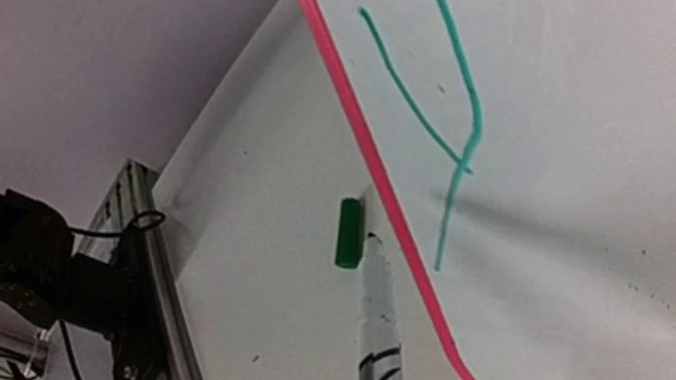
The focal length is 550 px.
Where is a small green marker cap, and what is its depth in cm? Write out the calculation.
Position in the image: (350, 219)
Endpoints: (349, 198), (349, 269)
Size in the image = 269 − 198 = 71 px
Physical size ≈ 4.2 cm
Depth = focal length × physical size / size in the image = 550 × 4.2 / 71 = 32.5 cm
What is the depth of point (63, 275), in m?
0.393
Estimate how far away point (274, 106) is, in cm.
46.1
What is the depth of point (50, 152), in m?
0.539
